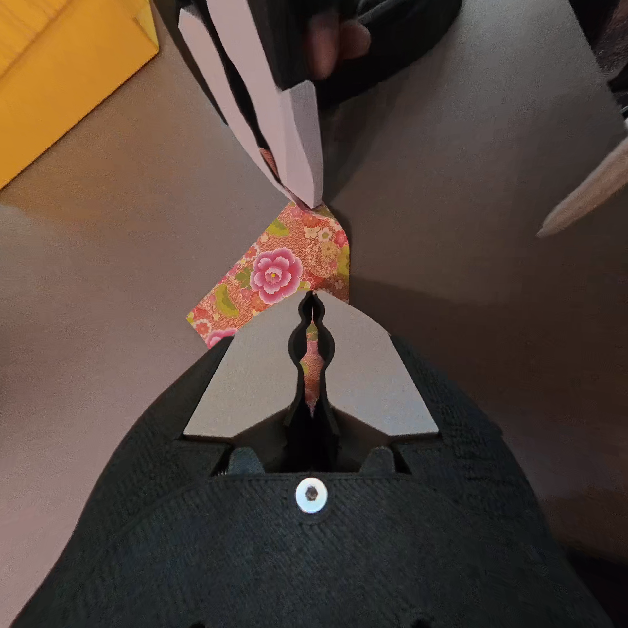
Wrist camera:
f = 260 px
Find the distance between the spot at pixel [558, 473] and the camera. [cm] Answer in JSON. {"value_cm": 10.3}
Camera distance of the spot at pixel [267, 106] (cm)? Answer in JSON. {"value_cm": 10.6}
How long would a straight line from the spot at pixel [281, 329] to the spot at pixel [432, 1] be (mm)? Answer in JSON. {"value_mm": 176}
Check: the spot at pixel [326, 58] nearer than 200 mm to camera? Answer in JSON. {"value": true}
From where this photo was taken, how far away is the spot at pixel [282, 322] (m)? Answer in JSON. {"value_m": 0.101}
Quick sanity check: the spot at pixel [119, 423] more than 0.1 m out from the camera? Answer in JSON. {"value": true}
